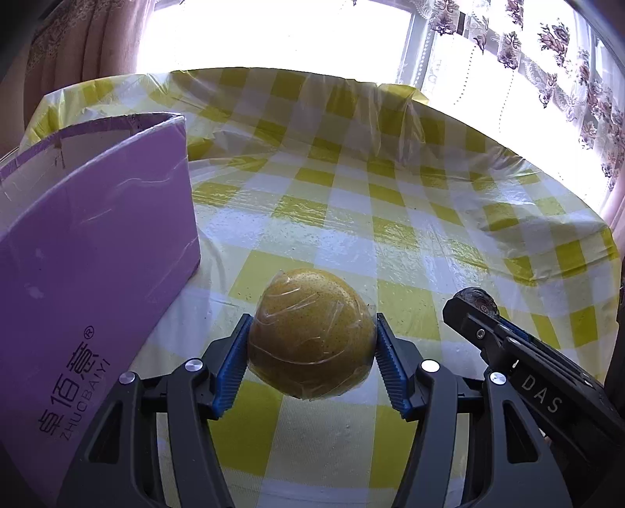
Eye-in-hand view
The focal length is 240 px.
Question: What's the depth to pixel 273,263? (Unit: inches)
Answer: 8.0

Question: What is the Euclidean distance between pixel 273,263 and pixel 468,233? (Unit: inches)
Answer: 12.2

Question: From the camera, how far is pixel 468,233? (Unit: inches)
Answer: 12.9

Question: How far does pixel 408,367 lie from the point of view of this shot? (Unit: inches)
Answer: 2.9

Question: please estimate depth for pixel 328,422
(Unit: inches)
Answer: 4.6

